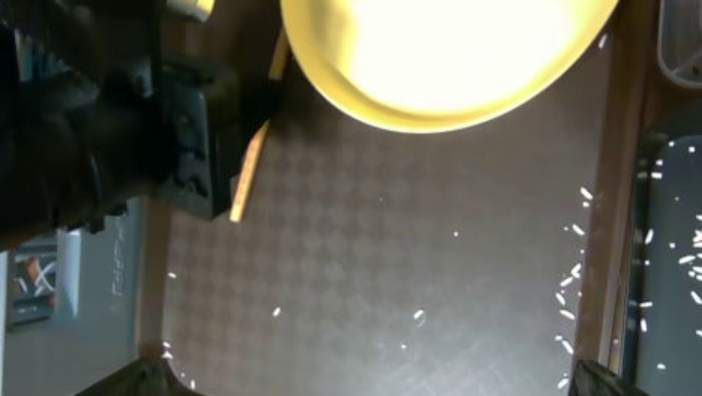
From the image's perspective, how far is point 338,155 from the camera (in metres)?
0.292

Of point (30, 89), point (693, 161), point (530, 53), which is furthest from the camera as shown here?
point (530, 53)

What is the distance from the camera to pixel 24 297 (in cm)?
28.7

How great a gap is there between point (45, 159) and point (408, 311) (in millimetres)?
187

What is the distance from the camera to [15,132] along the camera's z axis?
0.577ft

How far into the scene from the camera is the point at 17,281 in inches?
11.16

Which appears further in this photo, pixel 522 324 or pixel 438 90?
pixel 438 90

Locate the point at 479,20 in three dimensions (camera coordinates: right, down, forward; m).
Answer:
(0.067, -0.092, 0.255)

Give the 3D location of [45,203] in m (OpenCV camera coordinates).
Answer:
(-0.115, 0.002, 0.186)

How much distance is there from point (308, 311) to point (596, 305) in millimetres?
162

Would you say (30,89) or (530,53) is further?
(530,53)

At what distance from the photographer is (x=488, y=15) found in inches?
9.96

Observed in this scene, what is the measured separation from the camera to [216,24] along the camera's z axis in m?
0.335

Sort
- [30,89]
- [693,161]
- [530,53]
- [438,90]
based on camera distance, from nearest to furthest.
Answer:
[30,89] < [693,161] < [530,53] < [438,90]

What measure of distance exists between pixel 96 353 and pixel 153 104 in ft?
0.658

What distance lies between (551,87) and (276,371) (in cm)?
23.1

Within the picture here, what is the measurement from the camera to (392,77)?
0.276 meters

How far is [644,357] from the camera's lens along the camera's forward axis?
0.218 meters

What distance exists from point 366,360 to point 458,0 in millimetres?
206

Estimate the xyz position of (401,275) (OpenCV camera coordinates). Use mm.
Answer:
(29, 44, 273)

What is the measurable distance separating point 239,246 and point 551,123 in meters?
0.204

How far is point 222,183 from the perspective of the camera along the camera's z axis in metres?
0.229
